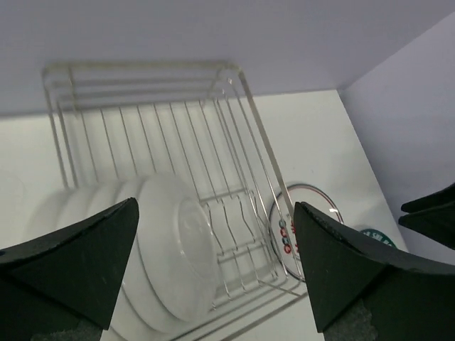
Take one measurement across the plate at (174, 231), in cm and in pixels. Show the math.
Physical size ≈ 17.7 cm
Opposite edges: (163, 174), (189, 320)
Size in the image = √((189 - 163)² + (320 - 174)²) = 148 px
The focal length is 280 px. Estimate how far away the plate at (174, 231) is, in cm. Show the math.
Distance from the camera = focal length · physical size / size in the image = 280 · 17.7 / 148 = 33.5 cm
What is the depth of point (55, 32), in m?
0.303
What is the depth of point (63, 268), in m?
0.082
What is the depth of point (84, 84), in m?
0.400
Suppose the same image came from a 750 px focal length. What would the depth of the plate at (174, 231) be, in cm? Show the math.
Distance from the camera = focal length · physical size / size in the image = 750 · 17.7 / 148 = 89.7 cm
